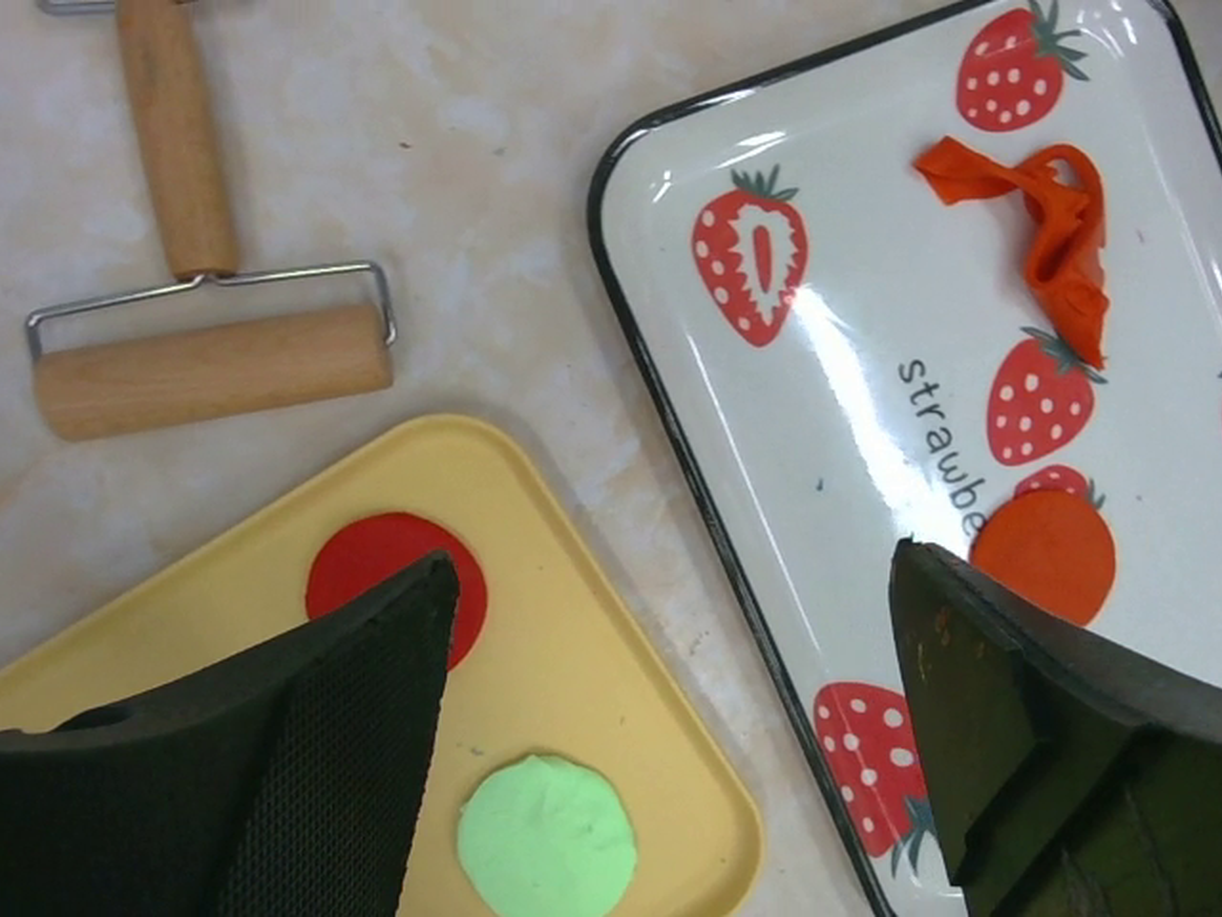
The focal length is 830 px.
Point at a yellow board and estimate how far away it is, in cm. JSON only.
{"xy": [562, 688], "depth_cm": 30.9}
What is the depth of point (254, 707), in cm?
7.7
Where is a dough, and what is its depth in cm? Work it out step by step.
Position in the image: (545, 830)
Edges: (459, 835), (632, 835)
Apparent size = 632 − 459 = 173 px
Real size ≈ 6.4 cm
Depth = focal length × real size ÷ apparent size = 830 × 6.4 ÷ 173 = 30.7 cm
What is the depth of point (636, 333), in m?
0.301
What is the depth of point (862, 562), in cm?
32.9
